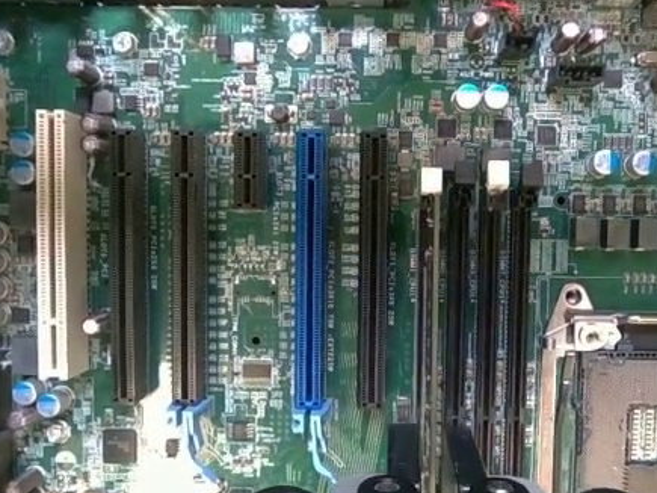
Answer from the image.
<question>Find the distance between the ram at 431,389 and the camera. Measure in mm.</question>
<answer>198 mm</answer>
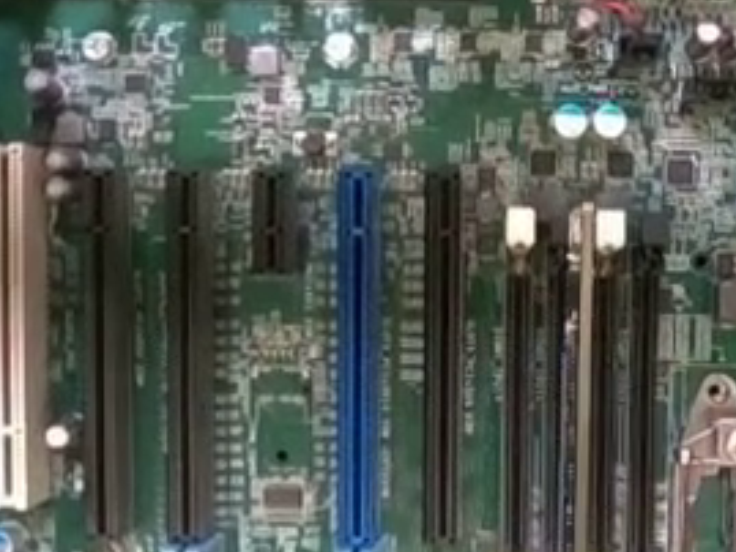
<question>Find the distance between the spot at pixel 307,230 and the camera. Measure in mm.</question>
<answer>268 mm</answer>
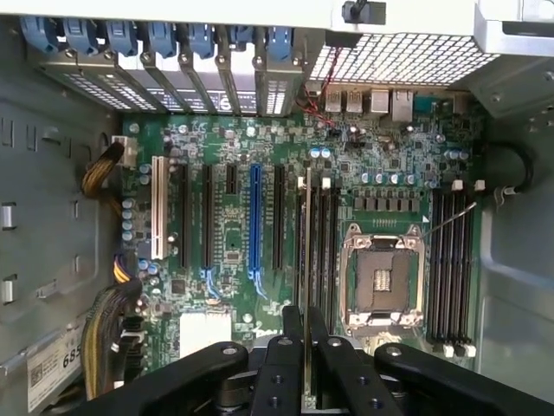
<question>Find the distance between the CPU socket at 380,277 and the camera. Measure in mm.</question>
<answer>308 mm</answer>
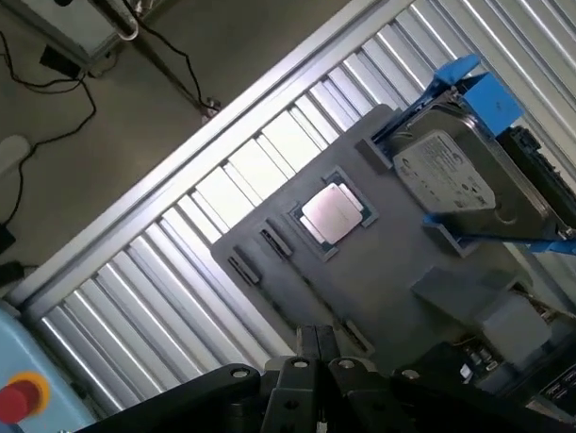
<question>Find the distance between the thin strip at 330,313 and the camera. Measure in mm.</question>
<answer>330 mm</answer>
